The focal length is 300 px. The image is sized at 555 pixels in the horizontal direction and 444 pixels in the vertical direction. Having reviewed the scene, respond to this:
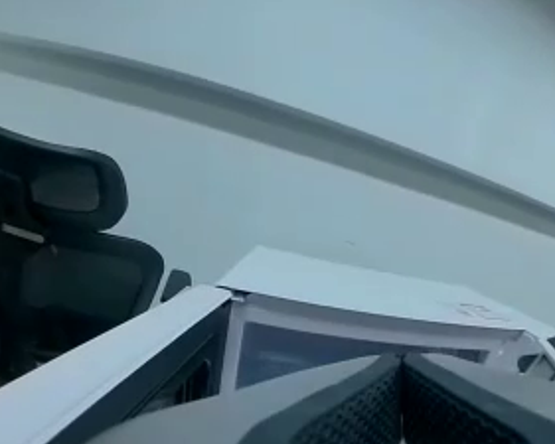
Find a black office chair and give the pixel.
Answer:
(42, 231)

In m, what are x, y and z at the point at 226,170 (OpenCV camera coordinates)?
(-0.230, -0.223, 1.372)

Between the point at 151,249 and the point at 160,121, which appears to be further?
the point at 160,121

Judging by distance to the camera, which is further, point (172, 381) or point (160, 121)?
point (160, 121)

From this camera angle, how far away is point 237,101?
135.3cm

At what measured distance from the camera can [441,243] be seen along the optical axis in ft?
4.571

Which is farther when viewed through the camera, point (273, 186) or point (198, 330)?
point (273, 186)

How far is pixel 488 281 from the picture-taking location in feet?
4.608

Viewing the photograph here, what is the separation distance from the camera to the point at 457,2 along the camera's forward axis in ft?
3.829

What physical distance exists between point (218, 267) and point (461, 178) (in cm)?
130.9

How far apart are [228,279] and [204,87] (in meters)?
1.225

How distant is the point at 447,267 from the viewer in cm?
139.9

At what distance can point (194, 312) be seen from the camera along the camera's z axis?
21.5 centimetres

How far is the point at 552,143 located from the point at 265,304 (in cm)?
191.6

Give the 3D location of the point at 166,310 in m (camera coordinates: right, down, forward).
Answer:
(-0.076, 0.058, 0.207)

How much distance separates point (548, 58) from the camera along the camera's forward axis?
117.7 cm

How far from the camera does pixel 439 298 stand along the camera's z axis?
0.374m

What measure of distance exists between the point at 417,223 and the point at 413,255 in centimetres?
16.7
